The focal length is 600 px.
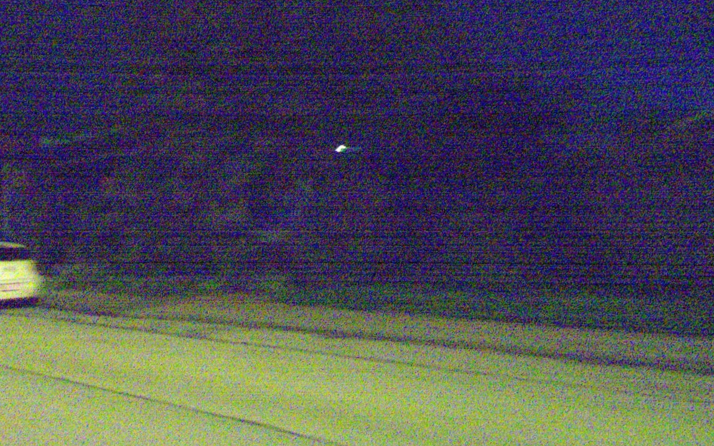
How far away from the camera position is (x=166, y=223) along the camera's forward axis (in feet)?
47.6

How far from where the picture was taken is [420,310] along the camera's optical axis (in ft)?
32.7

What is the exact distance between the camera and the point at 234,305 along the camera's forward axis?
11601 millimetres

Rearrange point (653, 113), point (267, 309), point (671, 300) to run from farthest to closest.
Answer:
point (653, 113) > point (267, 309) > point (671, 300)

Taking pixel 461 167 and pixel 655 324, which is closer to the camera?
pixel 655 324

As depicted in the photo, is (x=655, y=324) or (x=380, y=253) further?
(x=380, y=253)

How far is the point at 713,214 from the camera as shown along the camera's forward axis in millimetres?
8532

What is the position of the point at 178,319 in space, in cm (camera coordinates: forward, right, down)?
(1013, -315, 166)

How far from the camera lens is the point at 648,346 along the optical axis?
24.4ft

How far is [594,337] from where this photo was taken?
813cm

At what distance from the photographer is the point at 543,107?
74.9 feet

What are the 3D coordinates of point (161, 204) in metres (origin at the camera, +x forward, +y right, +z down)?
(12.57, -4.28, -0.41)

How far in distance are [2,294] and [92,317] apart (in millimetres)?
1814

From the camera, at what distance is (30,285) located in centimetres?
1117

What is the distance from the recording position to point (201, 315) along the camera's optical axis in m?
10.3

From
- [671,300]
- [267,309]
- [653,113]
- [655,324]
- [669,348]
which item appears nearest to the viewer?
[669,348]

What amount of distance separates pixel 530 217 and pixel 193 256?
330 inches

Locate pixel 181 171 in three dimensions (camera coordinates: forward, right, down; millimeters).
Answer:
(13178, -4018, -1149)

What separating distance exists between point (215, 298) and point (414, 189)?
23.1 ft

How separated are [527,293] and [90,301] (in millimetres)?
9029

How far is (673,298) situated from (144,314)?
27.5ft

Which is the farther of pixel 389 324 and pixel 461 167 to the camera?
pixel 461 167

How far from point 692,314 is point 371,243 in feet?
16.5
